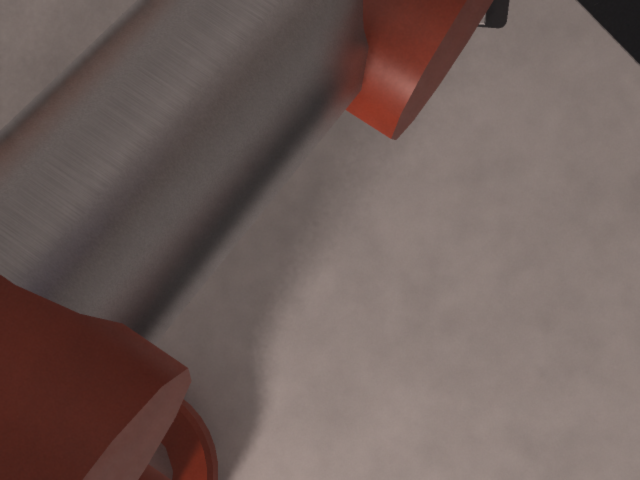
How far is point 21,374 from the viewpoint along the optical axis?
24.6cm

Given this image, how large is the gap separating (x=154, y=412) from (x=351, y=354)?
0.497 metres

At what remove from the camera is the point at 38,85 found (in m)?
0.802

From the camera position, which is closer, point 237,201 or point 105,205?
point 105,205

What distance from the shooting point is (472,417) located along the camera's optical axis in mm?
759

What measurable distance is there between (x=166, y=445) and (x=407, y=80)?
45.2cm

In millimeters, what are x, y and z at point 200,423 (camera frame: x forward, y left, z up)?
(744, 90, -138)

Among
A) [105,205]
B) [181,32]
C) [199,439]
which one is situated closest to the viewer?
[105,205]

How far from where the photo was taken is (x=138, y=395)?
0.257m

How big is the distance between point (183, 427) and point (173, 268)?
45.4cm

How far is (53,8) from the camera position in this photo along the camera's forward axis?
809mm

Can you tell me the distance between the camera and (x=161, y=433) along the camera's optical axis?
12.54 inches

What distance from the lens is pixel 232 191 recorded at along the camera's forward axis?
1.031ft

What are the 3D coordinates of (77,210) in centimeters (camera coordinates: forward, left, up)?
(28.1, 6.9, 0.8)

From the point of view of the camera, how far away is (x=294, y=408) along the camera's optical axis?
2.508ft

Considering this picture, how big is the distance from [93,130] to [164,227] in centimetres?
3.6

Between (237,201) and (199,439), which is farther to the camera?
(199,439)

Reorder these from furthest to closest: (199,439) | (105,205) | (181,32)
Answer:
(199,439)
(181,32)
(105,205)

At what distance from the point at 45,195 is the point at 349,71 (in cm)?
12.2

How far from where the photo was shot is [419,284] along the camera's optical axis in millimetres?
772

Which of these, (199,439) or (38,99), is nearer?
(38,99)

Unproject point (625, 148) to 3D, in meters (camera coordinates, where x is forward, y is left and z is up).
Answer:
(0.779, -0.241, 0.072)

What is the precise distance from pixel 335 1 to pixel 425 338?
0.461 meters
